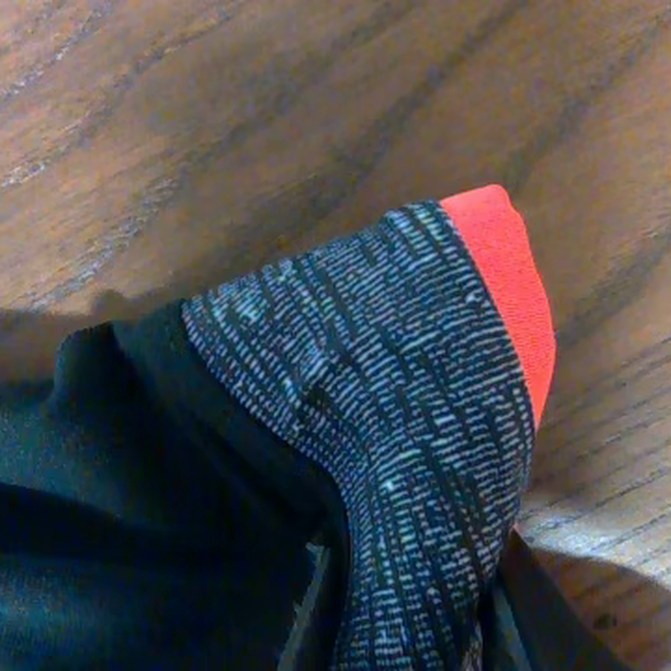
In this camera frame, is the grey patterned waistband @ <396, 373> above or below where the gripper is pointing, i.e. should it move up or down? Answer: Up
